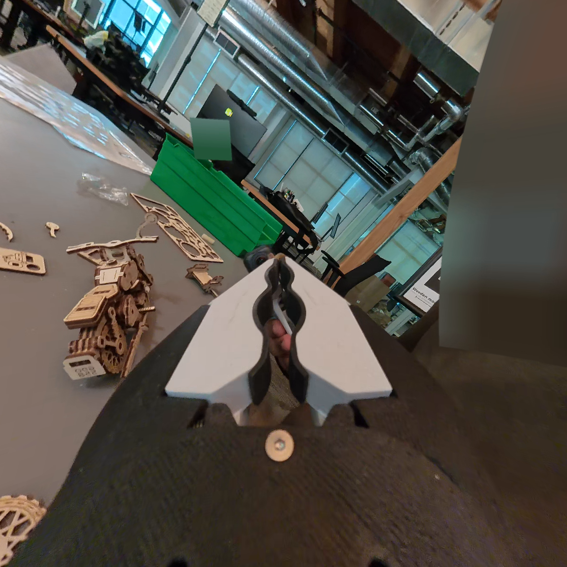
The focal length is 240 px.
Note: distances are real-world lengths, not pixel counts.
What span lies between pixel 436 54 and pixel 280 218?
1986 mm

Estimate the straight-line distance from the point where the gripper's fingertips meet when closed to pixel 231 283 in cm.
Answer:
26.8

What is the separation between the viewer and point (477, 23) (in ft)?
6.03

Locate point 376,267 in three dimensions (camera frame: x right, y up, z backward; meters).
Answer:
(0.765, 0.130, -1.952)

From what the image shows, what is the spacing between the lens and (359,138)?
15.811ft

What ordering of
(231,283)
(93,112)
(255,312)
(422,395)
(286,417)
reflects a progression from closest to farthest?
(422,395)
(255,312)
(286,417)
(231,283)
(93,112)

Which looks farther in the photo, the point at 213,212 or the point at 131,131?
the point at 131,131

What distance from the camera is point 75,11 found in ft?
9.13

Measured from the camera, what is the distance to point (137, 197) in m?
0.41

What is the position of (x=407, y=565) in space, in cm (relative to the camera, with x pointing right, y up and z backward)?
(1.9, -4.3, -3.7)

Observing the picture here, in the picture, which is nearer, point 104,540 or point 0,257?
point 104,540

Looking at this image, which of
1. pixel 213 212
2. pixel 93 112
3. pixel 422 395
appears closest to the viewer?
pixel 422 395

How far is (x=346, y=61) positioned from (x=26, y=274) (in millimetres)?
5682

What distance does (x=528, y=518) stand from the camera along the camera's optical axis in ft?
0.45

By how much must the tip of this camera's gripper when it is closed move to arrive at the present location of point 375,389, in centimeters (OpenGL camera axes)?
(2.5, -4.4, 8.7)

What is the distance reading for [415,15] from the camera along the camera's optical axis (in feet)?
6.18

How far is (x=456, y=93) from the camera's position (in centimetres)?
234.7

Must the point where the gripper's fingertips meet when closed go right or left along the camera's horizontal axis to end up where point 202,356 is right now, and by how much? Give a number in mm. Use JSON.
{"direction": "left", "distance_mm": 25}

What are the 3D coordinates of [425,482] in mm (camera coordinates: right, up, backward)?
(27, -38, -45)

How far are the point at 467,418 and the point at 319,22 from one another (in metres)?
5.63

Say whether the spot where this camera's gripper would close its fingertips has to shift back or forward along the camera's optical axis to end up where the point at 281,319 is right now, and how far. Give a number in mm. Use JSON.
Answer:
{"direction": "forward", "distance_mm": 64}

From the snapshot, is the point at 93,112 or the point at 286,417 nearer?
the point at 286,417

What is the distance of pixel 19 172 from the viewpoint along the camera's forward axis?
251 mm

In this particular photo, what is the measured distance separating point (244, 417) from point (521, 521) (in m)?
0.18

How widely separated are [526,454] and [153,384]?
9.20 inches

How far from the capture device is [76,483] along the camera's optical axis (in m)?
0.05

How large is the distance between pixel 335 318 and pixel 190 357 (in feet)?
0.17
